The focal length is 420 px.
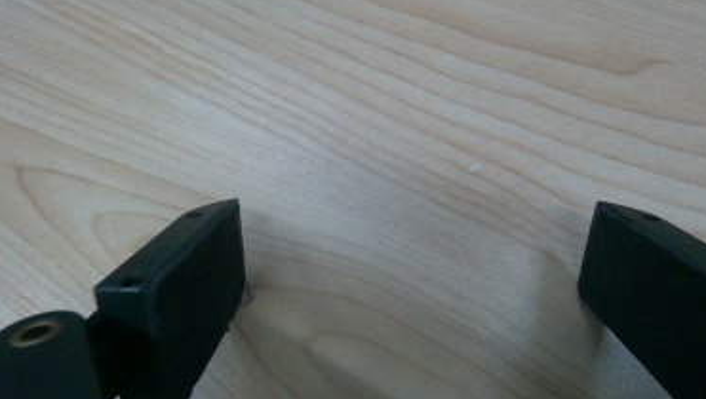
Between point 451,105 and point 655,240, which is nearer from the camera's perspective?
point 655,240

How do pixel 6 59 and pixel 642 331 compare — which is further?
pixel 6 59

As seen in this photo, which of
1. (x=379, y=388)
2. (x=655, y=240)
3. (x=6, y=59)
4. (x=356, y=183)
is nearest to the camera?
(x=655, y=240)

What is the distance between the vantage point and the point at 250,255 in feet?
0.355

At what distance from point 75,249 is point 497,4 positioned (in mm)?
155

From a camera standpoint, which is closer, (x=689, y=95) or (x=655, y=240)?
(x=655, y=240)

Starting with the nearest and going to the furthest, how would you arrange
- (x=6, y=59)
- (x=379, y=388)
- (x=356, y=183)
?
(x=379, y=388), (x=356, y=183), (x=6, y=59)

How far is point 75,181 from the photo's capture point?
0.119m

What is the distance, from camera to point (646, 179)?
4.48 inches

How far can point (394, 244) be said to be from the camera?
107 mm

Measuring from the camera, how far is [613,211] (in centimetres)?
7.9

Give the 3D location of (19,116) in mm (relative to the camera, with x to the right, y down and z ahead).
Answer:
(-102, -25, 131)

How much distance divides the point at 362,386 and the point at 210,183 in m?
0.068

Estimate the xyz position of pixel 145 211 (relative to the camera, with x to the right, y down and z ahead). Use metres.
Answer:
(-0.056, 0.003, 0.114)

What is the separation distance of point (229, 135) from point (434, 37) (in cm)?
7.6

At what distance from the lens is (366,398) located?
91mm

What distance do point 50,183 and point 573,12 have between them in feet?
0.584

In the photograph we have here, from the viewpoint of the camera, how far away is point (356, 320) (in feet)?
0.325

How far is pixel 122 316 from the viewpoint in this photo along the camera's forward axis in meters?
0.060

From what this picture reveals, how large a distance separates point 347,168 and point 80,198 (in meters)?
0.074

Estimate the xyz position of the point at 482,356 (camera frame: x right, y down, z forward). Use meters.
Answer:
(0.030, 0.036, 0.094)

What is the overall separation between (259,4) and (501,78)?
0.090 m

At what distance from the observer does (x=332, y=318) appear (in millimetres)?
99
